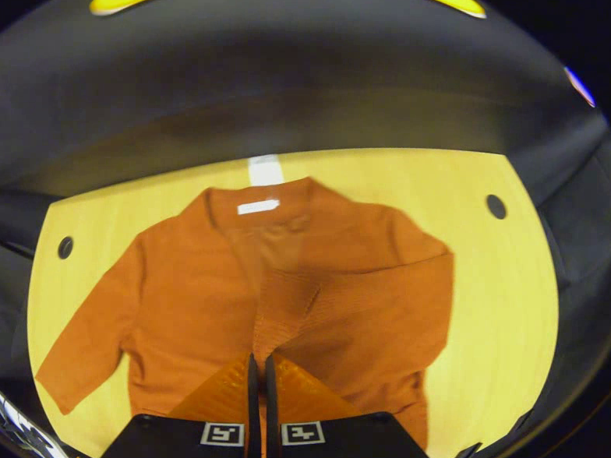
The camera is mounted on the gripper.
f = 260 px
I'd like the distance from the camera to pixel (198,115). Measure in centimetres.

25.1 centimetres

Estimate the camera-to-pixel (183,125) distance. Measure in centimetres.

26.3 centimetres

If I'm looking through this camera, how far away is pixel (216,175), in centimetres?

39.6 centimetres

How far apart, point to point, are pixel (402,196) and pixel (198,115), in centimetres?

32.6 centimetres

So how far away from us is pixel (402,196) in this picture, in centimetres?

38.7 centimetres

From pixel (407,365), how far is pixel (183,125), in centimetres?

44.0 centimetres

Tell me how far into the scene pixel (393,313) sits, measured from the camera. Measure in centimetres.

28.1 centimetres

